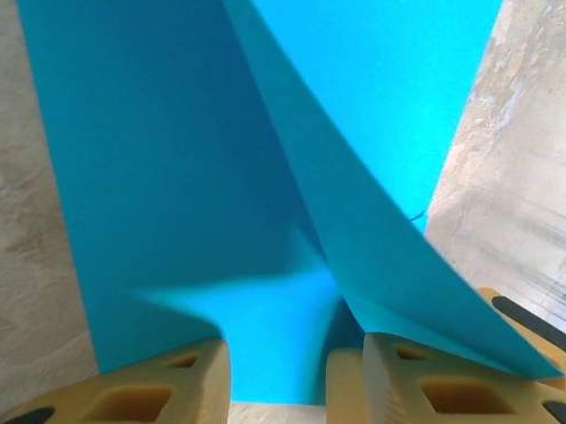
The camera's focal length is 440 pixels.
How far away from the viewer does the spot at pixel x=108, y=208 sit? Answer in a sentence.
The camera's distance to the spot at pixel x=108, y=208 comes out to 61 millimetres.

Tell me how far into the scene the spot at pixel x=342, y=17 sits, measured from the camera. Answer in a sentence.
Seen from the camera, the spot at pixel x=342, y=17 lies at a depth of 72 millimetres.

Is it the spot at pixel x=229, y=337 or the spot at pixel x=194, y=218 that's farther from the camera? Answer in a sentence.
Comparing the spot at pixel x=194, y=218 and the spot at pixel x=229, y=337, the more distant object is the spot at pixel x=229, y=337.

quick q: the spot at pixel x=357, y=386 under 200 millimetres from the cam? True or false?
True

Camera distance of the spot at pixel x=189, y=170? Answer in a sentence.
The image puts the spot at pixel x=189, y=170 at a depth of 67 millimetres.

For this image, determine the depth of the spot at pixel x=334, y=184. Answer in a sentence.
Measured from the camera, the spot at pixel x=334, y=184 is 77 millimetres away.

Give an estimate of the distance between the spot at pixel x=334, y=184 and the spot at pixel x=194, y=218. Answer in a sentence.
Between the spot at pixel x=334, y=184 and the spot at pixel x=194, y=218, the distance is 25 millimetres.

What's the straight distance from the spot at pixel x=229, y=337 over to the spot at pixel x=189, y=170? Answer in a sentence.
Between the spot at pixel x=229, y=337 and the spot at pixel x=189, y=170, the distance is 44 millimetres.

